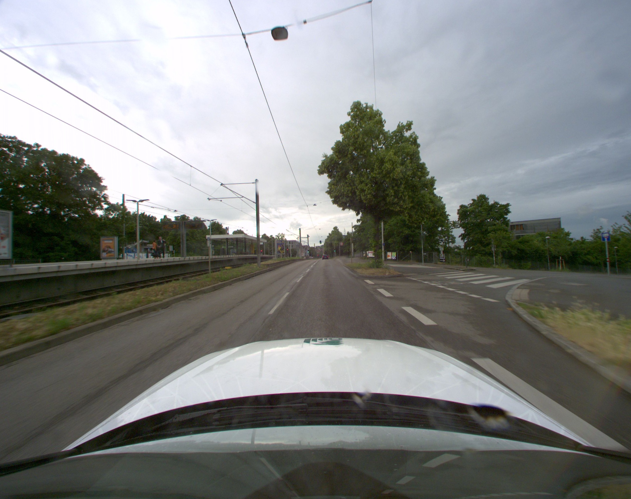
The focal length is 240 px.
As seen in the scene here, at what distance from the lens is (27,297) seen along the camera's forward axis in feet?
26.6

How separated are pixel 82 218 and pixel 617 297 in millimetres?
45648

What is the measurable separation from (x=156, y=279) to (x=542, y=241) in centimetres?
5736

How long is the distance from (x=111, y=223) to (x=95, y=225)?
233 centimetres

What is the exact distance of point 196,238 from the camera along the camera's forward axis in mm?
62560

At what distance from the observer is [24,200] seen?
2555 centimetres

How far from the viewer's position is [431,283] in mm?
10342

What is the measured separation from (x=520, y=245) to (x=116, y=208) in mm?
63127

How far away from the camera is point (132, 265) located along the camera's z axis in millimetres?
11942

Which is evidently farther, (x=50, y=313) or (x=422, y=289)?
(x=422, y=289)

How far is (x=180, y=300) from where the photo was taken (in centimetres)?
756

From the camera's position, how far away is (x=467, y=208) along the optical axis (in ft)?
134

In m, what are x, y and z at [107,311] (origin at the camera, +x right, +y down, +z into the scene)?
(-4.98, 1.45, 5.54)

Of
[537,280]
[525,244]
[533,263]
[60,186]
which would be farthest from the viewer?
[533,263]

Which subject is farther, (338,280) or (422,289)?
(338,280)

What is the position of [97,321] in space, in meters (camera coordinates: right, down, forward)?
(-4.68, 1.52, 4.98)

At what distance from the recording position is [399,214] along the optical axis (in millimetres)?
16345

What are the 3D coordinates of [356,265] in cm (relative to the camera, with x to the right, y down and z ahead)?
(316, 151, 2059)

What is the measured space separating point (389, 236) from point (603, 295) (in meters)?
32.0

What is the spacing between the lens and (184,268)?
57.5 feet

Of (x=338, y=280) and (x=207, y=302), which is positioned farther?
(x=338, y=280)

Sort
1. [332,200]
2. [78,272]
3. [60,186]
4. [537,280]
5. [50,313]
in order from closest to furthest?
1. [50,313]
2. [78,272]
3. [537,280]
4. [332,200]
5. [60,186]

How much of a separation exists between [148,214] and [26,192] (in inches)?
2107
